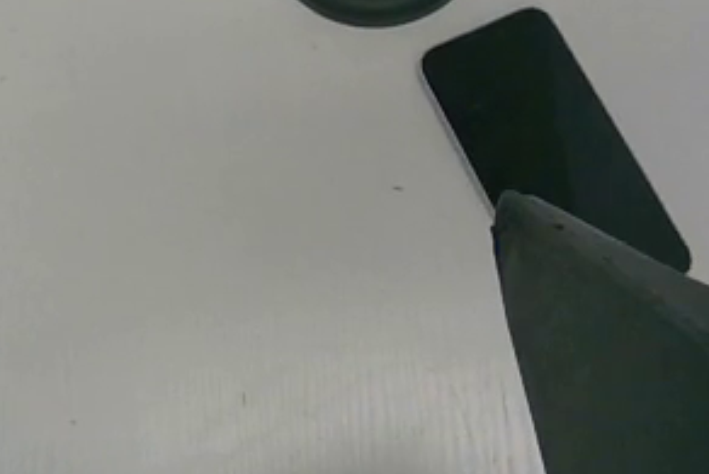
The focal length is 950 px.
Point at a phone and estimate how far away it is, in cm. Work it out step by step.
Pixel: (528, 120)
Opposite edges: (491, 200), (615, 127)
Size in pixels = √((615 - 491)² + (200 - 127)²) = 144 px
Physical size ≈ 6.7 cm
Distance from the camera = focal length × physical size / size in pixels = 950 × 6.7 / 144 = 44.2 cm
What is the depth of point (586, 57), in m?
0.45
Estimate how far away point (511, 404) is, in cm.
40.2
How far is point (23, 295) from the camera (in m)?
0.45
